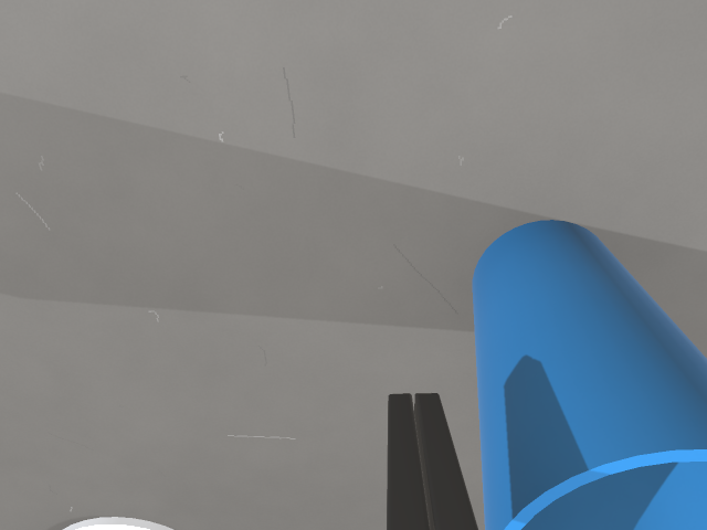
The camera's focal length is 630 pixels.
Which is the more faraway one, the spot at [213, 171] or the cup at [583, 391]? It's the spot at [213, 171].
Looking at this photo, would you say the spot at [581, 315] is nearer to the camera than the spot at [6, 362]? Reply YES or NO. YES
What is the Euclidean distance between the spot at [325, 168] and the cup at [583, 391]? About 10.7 centimetres, straight-line.
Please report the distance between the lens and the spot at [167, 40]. About 18.4 centimetres.
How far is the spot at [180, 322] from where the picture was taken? About 23.5 centimetres.
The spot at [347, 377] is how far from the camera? 24.6 centimetres from the camera.
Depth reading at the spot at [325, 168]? 20.2 centimetres.
